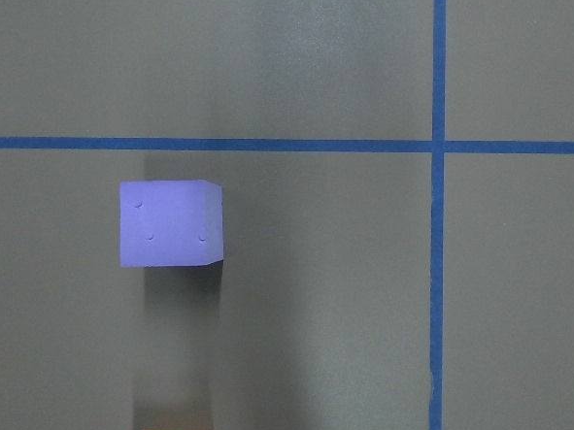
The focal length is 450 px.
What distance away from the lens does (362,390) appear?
36.7 centimetres

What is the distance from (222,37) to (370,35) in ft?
0.41

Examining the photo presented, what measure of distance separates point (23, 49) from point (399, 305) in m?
0.39

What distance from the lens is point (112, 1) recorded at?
386mm

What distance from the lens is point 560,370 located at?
359mm

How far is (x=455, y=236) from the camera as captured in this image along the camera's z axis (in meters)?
0.37

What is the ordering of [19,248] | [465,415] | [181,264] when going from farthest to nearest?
1. [19,248]
2. [465,415]
3. [181,264]

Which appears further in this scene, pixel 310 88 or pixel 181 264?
pixel 310 88

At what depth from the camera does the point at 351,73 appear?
0.37m

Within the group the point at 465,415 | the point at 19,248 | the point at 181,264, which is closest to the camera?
the point at 181,264

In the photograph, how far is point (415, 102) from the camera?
36.9cm

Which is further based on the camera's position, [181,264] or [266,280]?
[266,280]

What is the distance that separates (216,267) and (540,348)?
272 millimetres

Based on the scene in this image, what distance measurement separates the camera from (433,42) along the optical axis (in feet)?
1.21

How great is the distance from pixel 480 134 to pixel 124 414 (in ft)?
1.23

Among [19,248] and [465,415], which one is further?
[19,248]

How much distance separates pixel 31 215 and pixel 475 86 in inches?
15.35

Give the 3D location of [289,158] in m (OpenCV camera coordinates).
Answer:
(0.002, -0.047, 0.375)

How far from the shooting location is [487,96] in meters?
0.37

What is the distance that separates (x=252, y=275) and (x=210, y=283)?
0.117 ft

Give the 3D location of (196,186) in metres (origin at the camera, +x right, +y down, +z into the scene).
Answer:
(-0.064, -0.020, 0.317)

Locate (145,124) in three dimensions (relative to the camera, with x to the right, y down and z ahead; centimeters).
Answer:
(-12.1, -7.7, 38.2)

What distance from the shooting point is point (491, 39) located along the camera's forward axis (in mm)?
366
